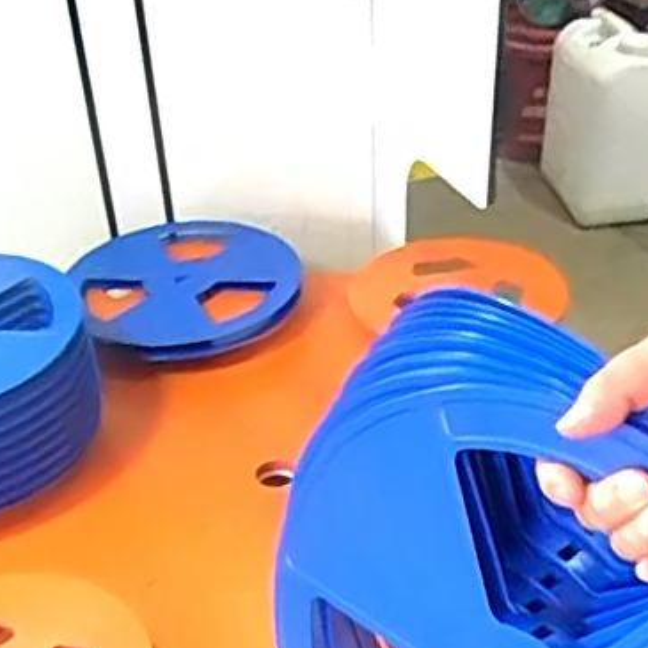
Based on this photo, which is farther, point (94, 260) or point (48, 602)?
point (94, 260)

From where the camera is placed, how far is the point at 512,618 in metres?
0.479

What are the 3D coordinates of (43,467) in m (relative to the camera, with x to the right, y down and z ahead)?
(-0.299, 0.153, 1.052)

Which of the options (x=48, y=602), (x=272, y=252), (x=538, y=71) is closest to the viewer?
(x=48, y=602)

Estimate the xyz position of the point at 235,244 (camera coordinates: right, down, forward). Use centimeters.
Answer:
(-12.6, -11.2, 142.9)

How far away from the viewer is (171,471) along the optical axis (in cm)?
116.2

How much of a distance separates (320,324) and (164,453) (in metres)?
0.275

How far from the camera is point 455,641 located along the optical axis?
1.637 ft

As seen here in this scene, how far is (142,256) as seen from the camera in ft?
4.548

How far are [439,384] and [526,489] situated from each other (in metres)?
0.083

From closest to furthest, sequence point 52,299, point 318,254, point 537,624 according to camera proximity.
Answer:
point 537,624
point 52,299
point 318,254

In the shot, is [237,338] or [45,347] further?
[237,338]

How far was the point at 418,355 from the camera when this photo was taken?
20.17 inches

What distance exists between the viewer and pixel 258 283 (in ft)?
4.417

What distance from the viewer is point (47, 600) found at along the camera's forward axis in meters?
0.931

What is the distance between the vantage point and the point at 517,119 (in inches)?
107.52

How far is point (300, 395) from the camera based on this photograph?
1.295 m

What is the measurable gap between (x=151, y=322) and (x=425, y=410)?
814 millimetres

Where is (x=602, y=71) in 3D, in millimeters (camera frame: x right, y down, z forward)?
(622, -562, 2364)

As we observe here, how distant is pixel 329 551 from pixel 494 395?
14.3cm

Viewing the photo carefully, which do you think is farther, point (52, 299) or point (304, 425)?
point (304, 425)

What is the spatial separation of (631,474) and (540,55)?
242.7cm

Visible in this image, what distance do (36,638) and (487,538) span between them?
55.3 cm
